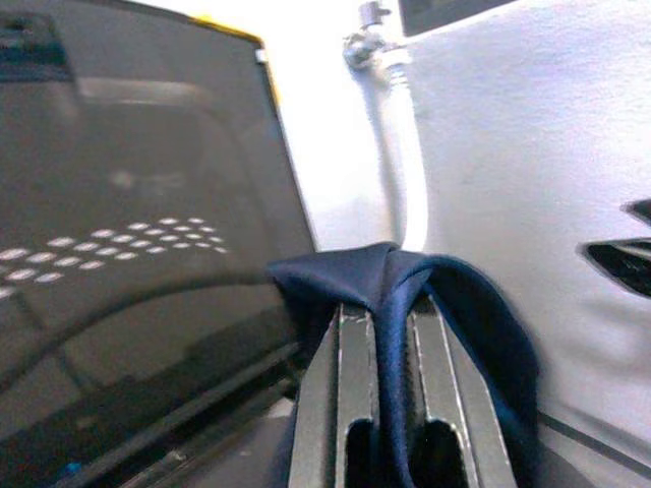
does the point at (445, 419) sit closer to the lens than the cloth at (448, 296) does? Yes
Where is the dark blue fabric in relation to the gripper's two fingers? Between and draped over the fingertips
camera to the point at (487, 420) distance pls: ~6.4cm
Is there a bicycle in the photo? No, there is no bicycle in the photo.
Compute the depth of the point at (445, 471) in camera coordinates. ~6.6cm
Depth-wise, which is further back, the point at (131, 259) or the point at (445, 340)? The point at (131, 259)
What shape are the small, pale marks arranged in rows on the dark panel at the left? They are small ovals.
